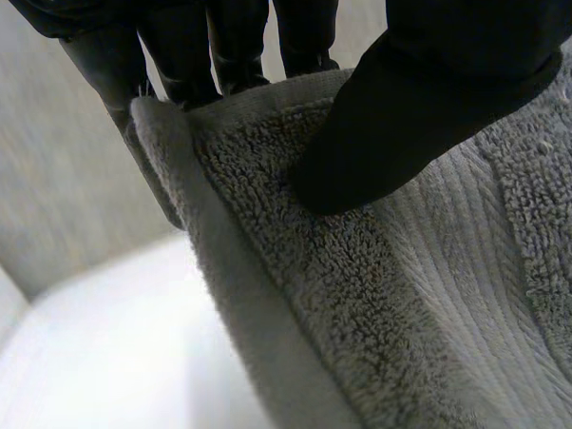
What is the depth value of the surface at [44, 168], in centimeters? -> 53.5 cm
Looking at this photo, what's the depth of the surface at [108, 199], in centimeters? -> 57.0 cm
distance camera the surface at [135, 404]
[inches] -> 12.3 in
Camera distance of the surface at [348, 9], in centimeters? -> 58.1 cm
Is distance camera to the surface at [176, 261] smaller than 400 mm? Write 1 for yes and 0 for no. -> 0
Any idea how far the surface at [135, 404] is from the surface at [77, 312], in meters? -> 0.260 m
